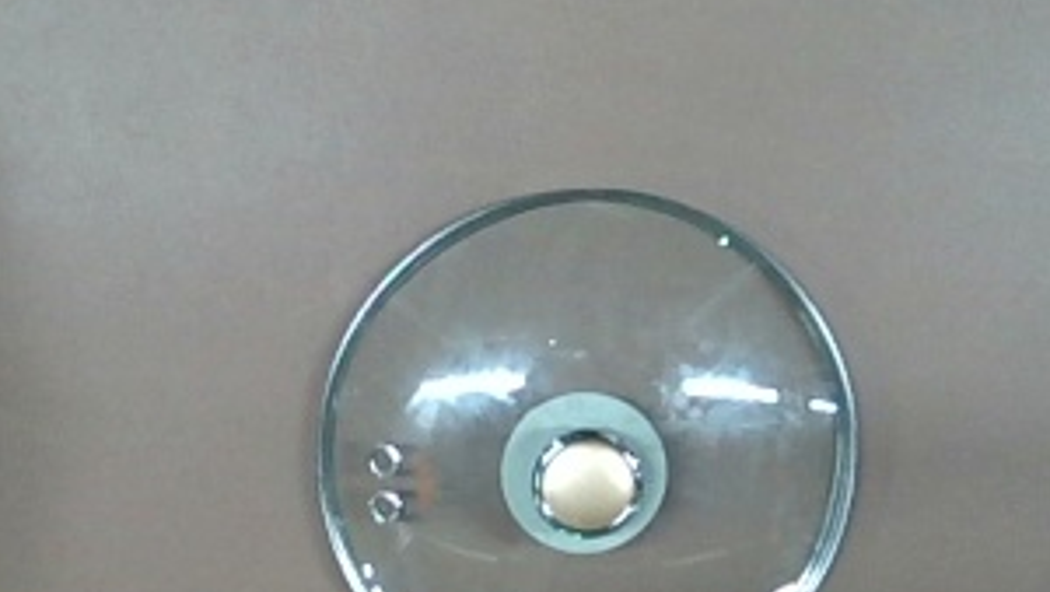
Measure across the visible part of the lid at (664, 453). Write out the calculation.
Real size ≈ 24.0 cm
Opposite edges: (320, 453), (855, 453)
Apparent size = 855 − 320 = 535 px
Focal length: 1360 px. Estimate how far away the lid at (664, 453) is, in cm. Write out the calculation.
Distance from the camera = focal length × real size ÷ apparent size = 1360 × 24.0 ÷ 535 = 61.0 cm
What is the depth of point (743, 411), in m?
0.605
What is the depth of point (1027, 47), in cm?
57.2
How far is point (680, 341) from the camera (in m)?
0.602
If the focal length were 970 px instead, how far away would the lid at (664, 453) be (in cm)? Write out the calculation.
Distance from the camera = focal length × real size ÷ apparent size = 970 × 24.0 ÷ 535 = 43.5 cm
